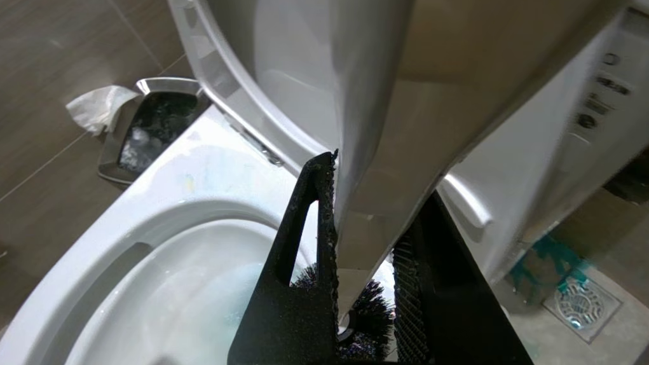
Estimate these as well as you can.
Q: What's the z-distance of the spot at column 546, row 110 from the camera, in meters?
A: 0.165 meters
Q: Which one is closer to the lens, the spot at column 143, row 242 or the spot at column 75, row 225, in this image?
A: The spot at column 143, row 242
Q: How far back from the lens is the spot at column 320, row 109, in meters?
A: 0.365 meters
Q: How far is the spot at column 267, row 141 from me, looking through this camera, in meters?
A: 0.460 meters
